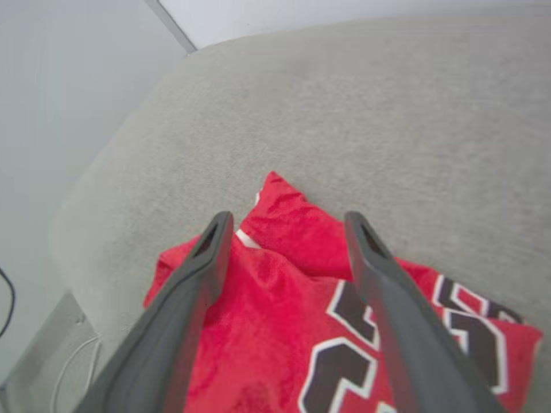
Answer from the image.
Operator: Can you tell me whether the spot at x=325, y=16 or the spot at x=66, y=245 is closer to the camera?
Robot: The spot at x=66, y=245.
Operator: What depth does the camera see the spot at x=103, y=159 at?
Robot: 535 mm.
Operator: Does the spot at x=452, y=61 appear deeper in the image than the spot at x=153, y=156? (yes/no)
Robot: No.
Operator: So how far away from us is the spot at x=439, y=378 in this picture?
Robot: 52 mm.
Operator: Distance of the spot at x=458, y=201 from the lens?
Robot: 171 mm.
